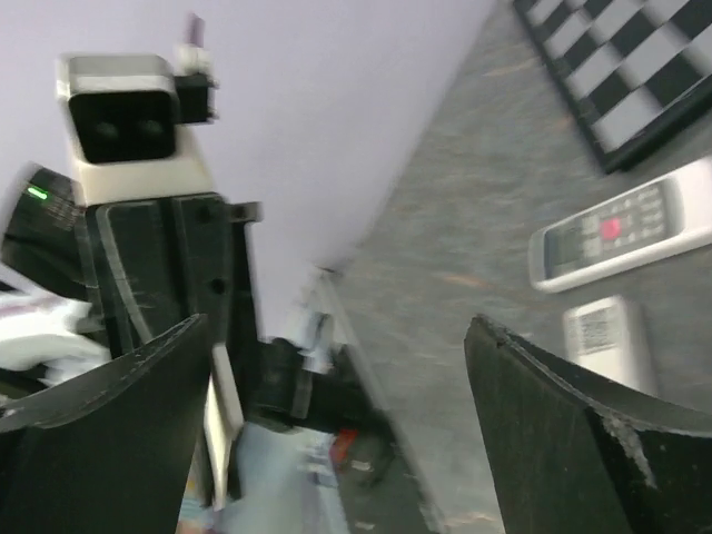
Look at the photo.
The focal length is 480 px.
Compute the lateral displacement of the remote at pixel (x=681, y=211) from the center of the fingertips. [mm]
207 millimeters to the right, more or less.

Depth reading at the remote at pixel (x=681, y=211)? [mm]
About 289 millimeters from the camera.

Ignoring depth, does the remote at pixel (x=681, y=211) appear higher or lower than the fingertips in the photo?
In the photo, the remote at pixel (x=681, y=211) appears higher than the fingertips.

